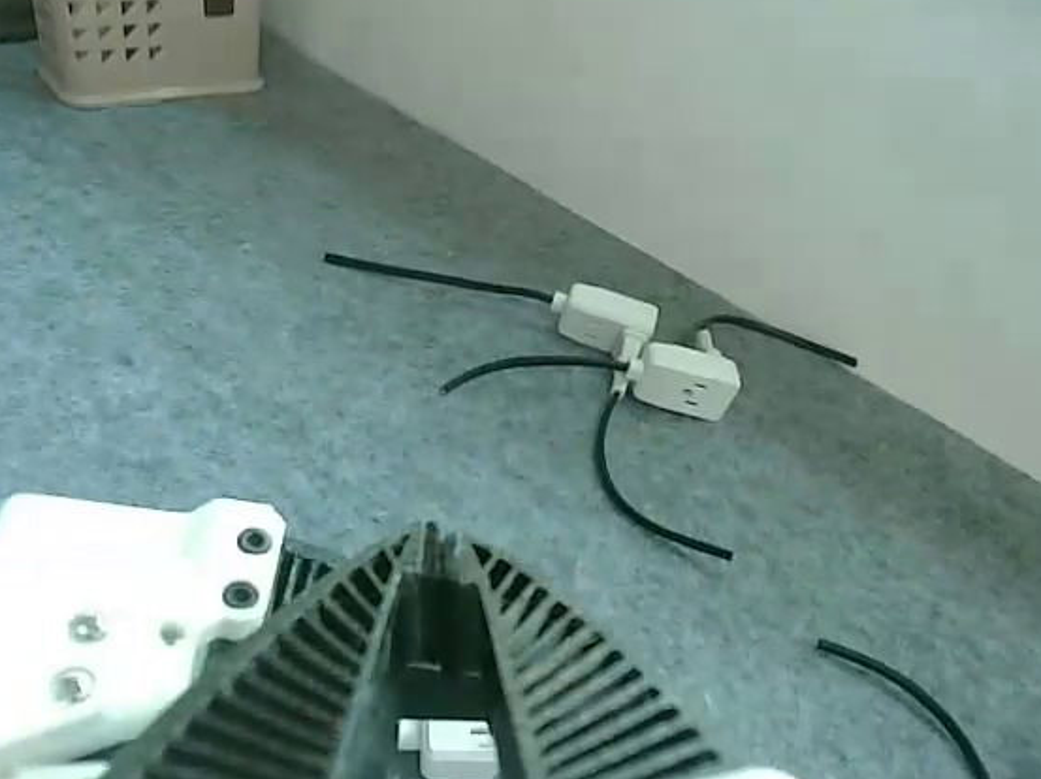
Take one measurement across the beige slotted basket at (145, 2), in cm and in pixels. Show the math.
Actual span: about 15.5 cm
Edge pixels: (36, 17), (258, 13)
Apparent span = sqrt((258 - 36)^2 + (17 - 13)^2) = 222 px
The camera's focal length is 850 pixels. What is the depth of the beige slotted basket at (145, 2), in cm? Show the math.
Distance from the camera = focal length * actual span / apparent span = 850 * 15.5 / 222 = 59.3 cm
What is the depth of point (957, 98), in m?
0.446
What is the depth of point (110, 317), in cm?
43.2
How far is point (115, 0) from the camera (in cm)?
58.9
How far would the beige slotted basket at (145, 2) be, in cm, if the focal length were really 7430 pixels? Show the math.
Distance from the camera = focal length * actual span / apparent span = 7430 * 15.5 / 222 = 518.8 cm
